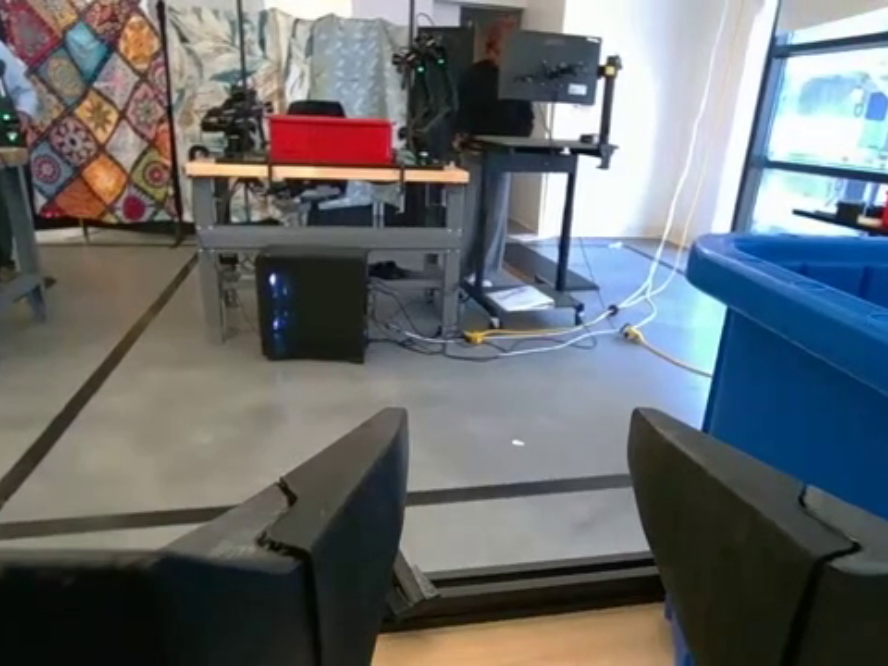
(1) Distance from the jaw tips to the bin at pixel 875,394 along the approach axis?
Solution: Approximately 6.1 cm
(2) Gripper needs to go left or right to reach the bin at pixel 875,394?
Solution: Right
